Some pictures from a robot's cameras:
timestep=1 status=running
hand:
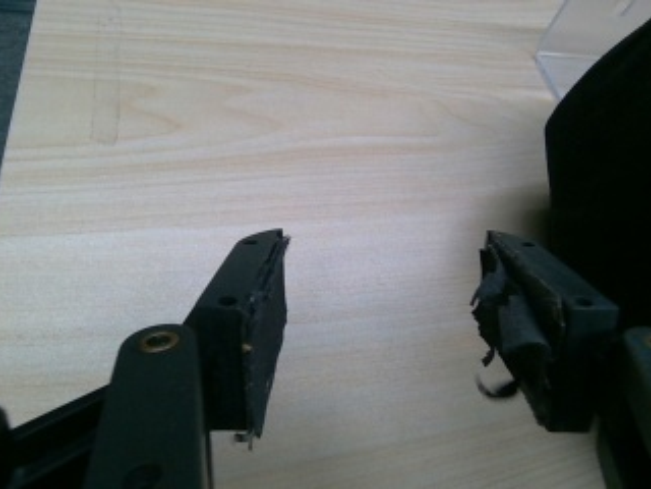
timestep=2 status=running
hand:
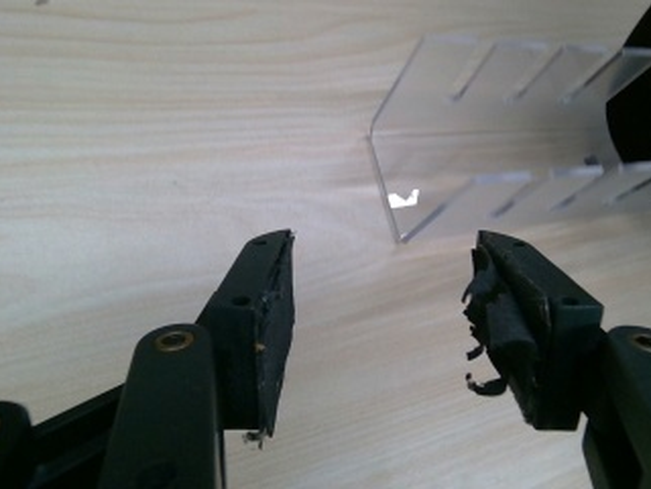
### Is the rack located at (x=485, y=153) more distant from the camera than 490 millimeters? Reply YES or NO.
NO.

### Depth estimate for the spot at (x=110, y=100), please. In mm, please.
Approx. 207 millimeters.

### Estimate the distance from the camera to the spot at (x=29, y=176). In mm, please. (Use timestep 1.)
Approx. 160 millimeters.

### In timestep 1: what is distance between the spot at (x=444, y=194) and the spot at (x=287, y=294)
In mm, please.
Approx. 83 millimeters.

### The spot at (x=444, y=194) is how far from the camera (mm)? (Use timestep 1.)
Approx. 188 millimeters.

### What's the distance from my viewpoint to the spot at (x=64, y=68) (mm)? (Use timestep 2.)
Approx. 206 millimeters.

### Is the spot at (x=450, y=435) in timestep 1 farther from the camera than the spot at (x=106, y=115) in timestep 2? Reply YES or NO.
NO.

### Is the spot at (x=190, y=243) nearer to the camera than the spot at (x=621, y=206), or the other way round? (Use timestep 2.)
The spot at (x=190, y=243).

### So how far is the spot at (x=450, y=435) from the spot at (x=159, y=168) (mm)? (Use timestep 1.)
Approx. 140 millimeters.

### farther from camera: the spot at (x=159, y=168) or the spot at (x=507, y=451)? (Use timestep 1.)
The spot at (x=159, y=168).

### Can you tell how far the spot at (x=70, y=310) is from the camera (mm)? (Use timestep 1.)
Approx. 139 millimeters.

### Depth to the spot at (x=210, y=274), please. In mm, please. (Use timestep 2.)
Approx. 191 millimeters.

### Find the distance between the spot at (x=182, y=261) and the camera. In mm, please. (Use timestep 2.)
Approx. 189 millimeters.

